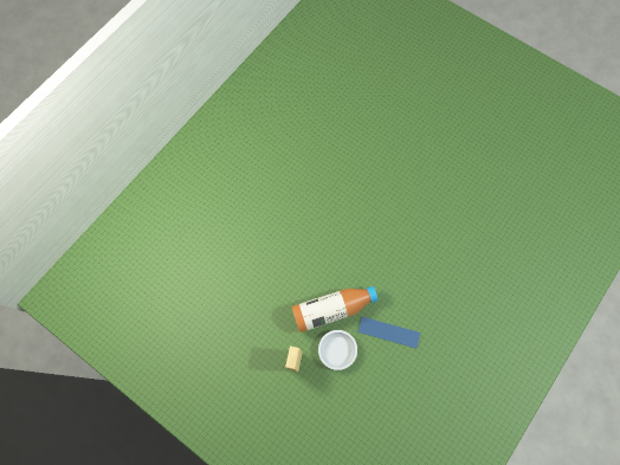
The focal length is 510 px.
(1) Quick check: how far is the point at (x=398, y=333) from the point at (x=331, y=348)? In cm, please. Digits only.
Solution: 13
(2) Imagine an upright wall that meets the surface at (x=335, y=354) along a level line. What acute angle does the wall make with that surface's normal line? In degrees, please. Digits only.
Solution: 0
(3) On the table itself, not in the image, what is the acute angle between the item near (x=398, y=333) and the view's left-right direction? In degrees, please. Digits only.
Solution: 16
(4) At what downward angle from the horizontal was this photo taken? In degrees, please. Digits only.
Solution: 71
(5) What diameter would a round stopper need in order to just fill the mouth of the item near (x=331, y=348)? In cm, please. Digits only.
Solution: 6
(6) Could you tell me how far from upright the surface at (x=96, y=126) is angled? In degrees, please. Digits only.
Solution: 0
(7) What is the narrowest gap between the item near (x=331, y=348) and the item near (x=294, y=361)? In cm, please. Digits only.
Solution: 3
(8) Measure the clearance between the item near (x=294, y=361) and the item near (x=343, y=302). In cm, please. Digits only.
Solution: 3
